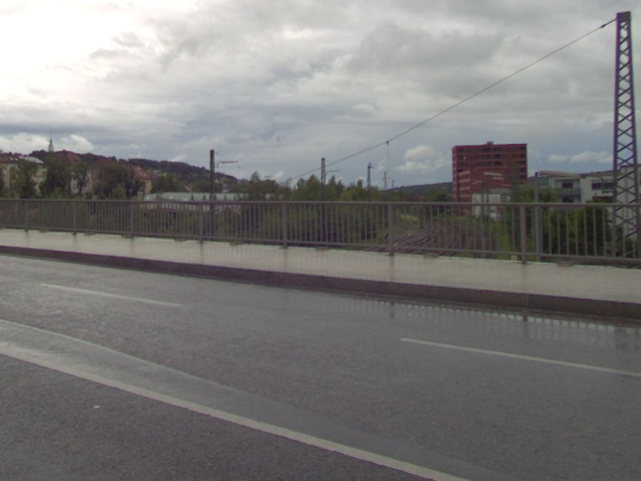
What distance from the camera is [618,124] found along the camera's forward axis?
26021 millimetres

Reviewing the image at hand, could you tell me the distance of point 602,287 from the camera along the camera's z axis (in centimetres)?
994

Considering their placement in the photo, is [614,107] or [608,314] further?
[614,107]

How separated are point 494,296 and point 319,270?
125 inches

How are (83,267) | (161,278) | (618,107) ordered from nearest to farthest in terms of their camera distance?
1. (161,278)
2. (83,267)
3. (618,107)

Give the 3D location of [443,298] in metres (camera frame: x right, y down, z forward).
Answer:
(1.64, 0.76, 9.99)

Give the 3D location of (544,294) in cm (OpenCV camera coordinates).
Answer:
(277, 63, 941)

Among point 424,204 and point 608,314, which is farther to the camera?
point 424,204

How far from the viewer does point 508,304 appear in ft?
31.3

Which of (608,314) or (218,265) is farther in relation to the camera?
(218,265)

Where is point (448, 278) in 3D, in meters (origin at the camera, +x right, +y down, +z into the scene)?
(1.85, 0.54, 10.78)

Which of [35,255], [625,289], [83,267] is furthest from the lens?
[35,255]

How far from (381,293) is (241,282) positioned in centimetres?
267

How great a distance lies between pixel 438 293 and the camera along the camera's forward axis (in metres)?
10.1

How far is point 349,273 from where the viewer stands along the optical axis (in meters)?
11.4

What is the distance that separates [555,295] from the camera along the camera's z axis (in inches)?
369

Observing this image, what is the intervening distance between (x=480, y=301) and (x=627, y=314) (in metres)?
1.69

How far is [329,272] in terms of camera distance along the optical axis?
1162 centimetres

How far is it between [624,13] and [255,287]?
2017 cm

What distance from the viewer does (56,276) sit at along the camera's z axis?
11438 mm

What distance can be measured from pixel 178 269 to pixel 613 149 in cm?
1881

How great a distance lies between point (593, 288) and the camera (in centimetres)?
988

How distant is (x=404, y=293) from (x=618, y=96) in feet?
62.1
